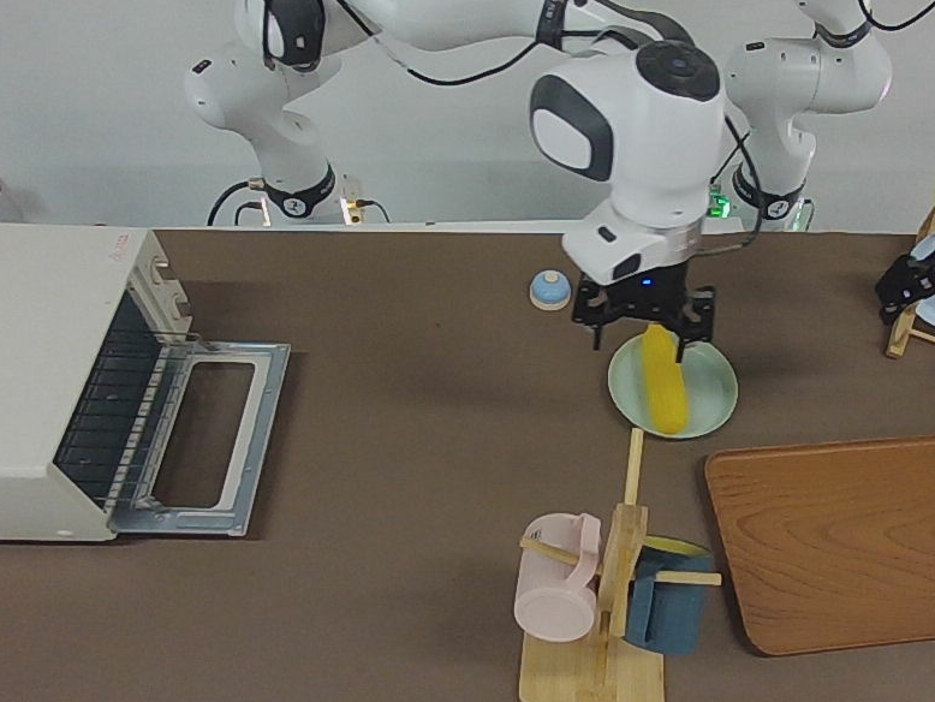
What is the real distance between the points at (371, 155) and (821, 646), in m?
1.513
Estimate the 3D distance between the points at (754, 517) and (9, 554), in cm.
92.2
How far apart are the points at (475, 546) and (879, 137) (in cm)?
156.0
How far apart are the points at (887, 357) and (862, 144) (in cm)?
101.4
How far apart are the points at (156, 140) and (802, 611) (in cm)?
173.9
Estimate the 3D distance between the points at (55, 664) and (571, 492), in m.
0.625
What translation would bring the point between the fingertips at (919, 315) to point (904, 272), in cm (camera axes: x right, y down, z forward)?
-6.4, -3.7, -9.0
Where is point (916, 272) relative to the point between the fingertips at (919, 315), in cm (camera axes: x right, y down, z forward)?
-5.5, -3.6, -9.7
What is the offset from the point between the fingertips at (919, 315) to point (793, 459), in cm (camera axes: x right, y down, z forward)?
-9.8, 18.2, 13.6
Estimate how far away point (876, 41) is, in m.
1.082
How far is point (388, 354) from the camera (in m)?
1.094
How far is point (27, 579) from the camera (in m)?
0.886
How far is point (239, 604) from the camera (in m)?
0.876
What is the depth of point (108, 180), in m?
1.873
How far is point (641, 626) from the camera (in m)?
0.668
